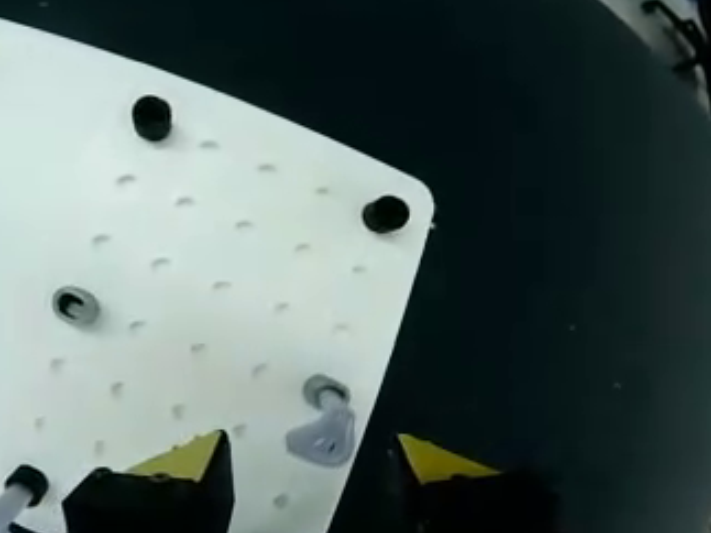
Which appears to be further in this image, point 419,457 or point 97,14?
point 97,14

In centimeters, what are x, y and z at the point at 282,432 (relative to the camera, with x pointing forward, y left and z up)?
(14.0, 2.2, -5.3)

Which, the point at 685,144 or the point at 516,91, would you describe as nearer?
the point at 516,91

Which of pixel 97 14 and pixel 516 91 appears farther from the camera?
pixel 516 91

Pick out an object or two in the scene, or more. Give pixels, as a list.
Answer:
- small lavender earbud (320, 428)

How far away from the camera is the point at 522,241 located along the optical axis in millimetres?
190

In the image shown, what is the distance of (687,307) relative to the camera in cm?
24.5

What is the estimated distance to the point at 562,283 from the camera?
19.8 cm

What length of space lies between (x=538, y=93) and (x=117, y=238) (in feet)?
0.64

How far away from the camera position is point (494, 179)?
0.19 m

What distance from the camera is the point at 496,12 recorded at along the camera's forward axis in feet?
0.66

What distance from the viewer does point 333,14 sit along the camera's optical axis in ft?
0.55

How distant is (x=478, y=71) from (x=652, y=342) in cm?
17.7

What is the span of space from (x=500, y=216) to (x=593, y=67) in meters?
0.13

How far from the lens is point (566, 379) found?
0.20 metres

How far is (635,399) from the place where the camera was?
0.715ft

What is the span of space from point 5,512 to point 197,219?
0.11 m

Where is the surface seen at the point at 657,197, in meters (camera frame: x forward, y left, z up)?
(0.237, -0.184, 0.041)
